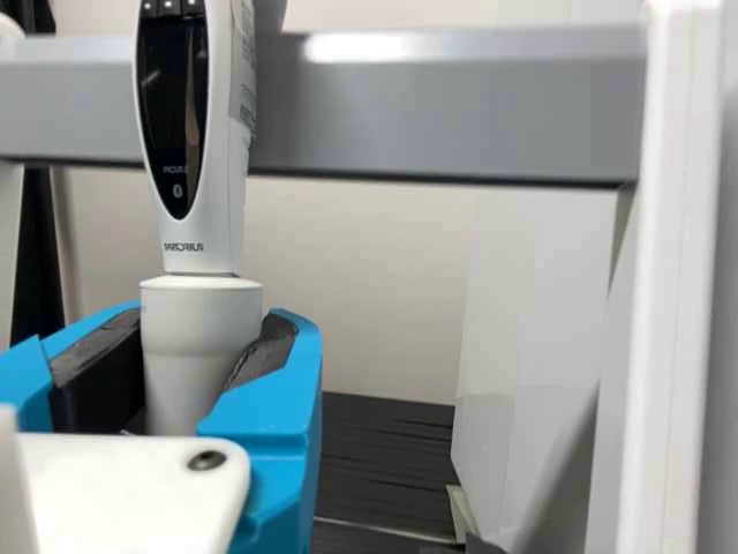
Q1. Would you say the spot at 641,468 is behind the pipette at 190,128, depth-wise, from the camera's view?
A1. yes

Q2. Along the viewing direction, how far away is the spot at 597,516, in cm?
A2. roughly 16.0 cm

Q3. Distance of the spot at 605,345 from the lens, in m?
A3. roughly 0.163 m

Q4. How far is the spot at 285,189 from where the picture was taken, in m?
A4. roughly 0.884 m

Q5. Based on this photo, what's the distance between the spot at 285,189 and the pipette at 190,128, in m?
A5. roughly 0.792 m

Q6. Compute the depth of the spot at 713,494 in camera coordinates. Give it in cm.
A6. roughly 17.5 cm

